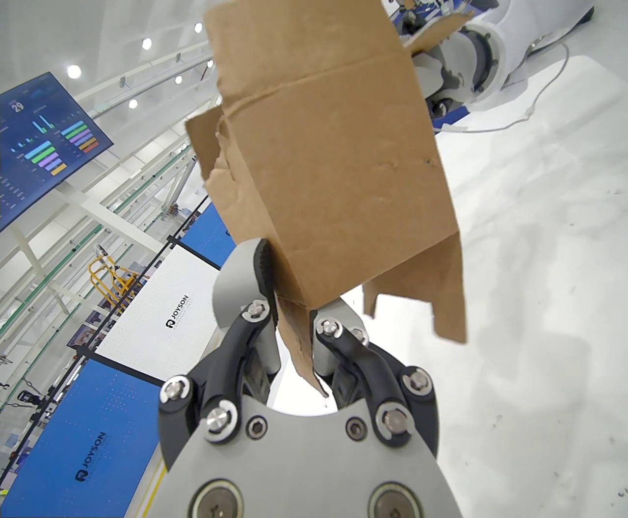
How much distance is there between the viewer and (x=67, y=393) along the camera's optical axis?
1.805m

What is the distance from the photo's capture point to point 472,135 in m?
0.450

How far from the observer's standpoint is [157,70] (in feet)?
14.257

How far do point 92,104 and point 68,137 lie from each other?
196.5 centimetres

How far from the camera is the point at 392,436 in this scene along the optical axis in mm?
56

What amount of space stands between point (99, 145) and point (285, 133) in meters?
3.652

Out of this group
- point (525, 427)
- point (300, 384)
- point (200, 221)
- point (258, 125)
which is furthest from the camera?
point (200, 221)

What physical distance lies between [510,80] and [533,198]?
14.7 centimetres

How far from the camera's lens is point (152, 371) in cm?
227.3

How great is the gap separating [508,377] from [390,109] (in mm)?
258

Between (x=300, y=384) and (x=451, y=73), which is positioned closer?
(x=451, y=73)

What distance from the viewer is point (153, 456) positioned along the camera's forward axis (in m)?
1.998

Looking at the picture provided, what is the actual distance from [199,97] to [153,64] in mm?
2040

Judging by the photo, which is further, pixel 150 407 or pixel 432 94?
pixel 150 407

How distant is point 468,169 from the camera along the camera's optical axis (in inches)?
16.03

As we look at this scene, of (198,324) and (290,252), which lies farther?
(198,324)

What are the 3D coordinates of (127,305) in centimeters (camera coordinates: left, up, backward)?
(190.1, -42.5, -243.2)

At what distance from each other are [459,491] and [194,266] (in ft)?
9.963

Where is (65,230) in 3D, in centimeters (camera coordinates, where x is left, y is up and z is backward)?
(489.5, 71.5, -448.0)

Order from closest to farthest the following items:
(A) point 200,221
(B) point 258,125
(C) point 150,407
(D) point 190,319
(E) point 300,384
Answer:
1. (B) point 258,125
2. (E) point 300,384
3. (C) point 150,407
4. (D) point 190,319
5. (A) point 200,221

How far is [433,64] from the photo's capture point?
17.2 cm

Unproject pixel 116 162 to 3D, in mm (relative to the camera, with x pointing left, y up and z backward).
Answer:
(3925, 2137, -4646)

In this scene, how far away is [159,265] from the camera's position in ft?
8.655
